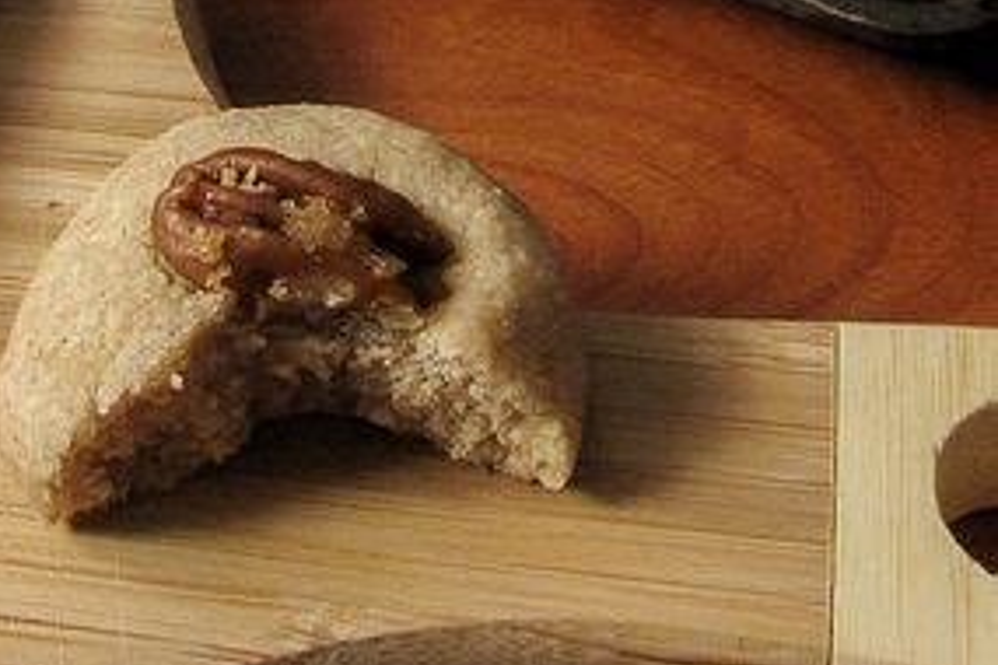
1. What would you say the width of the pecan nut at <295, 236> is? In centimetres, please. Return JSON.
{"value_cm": 1.4}
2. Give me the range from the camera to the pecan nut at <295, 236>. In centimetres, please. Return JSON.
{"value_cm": 32.9}
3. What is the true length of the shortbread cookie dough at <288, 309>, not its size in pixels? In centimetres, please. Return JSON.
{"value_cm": 5.2}
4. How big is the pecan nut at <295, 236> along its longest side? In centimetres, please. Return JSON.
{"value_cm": 2.7}
